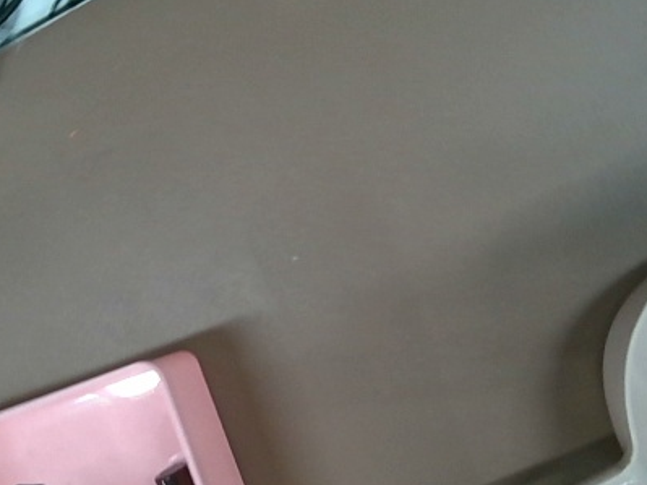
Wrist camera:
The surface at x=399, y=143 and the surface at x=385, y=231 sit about 63 mm from each other.
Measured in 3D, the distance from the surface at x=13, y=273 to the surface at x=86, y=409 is 123 mm.
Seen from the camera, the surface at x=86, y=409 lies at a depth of 476 mm.
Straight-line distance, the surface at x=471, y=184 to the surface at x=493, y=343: 113 mm.
